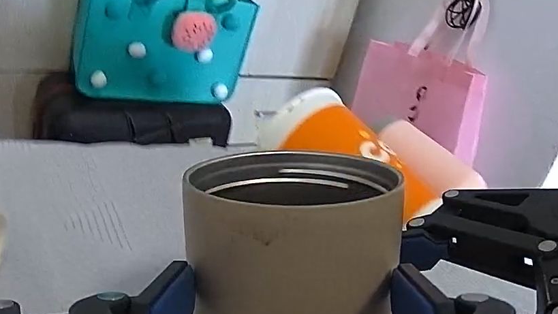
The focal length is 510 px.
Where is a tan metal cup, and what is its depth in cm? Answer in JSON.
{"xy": [293, 271], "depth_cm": 12.5}
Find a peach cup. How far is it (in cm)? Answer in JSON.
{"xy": [431, 159], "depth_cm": 40.9}
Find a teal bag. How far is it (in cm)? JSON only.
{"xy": [160, 33], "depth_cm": 77.8}
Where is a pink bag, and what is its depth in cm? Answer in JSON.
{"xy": [418, 97], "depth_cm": 102.6}
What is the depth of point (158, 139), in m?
0.85
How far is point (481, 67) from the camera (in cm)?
97.6
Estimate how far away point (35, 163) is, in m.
0.33
